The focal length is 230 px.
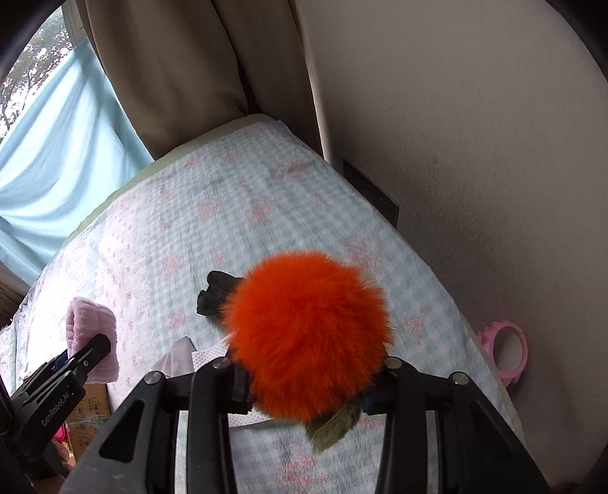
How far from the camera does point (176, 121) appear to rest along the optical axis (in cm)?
53.3

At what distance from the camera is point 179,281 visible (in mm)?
311

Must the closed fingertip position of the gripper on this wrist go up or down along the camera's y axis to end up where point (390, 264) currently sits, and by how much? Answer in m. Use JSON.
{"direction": "up", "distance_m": 0.032}

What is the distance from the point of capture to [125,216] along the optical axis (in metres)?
0.445

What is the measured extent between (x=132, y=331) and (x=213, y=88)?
0.632 m

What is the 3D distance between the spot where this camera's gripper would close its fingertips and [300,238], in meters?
0.186

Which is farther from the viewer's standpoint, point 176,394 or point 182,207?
point 182,207

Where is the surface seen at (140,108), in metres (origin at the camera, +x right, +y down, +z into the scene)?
(-0.486, -0.445, 0.442)

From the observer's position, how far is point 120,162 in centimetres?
67.3

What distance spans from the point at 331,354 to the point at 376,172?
1.836 feet

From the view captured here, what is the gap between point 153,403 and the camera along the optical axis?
0.166 feet

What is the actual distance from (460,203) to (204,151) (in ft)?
1.866

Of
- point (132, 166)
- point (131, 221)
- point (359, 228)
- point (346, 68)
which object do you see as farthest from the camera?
point (132, 166)

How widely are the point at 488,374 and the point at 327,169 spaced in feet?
1.238

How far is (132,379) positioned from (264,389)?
327 mm

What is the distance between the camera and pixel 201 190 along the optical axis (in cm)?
41.1

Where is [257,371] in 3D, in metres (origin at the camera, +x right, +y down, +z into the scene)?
(-0.016, 0.037, 0.071)

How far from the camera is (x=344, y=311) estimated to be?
7.8 centimetres

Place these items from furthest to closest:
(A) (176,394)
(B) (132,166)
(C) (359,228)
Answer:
1. (B) (132,166)
2. (C) (359,228)
3. (A) (176,394)

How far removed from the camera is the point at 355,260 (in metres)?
0.269

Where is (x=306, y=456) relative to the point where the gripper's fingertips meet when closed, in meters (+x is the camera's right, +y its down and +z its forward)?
(0.000, 0.156, 0.039)

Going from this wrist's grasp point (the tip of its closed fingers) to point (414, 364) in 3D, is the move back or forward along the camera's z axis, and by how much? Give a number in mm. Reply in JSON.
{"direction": "forward", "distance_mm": 68}

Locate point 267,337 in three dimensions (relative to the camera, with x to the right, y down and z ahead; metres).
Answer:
(-0.013, 0.026, 0.074)

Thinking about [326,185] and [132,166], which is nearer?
[326,185]

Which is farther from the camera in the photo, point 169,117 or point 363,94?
point 169,117

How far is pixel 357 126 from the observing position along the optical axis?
0.504 meters

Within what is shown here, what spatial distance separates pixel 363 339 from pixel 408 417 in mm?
32
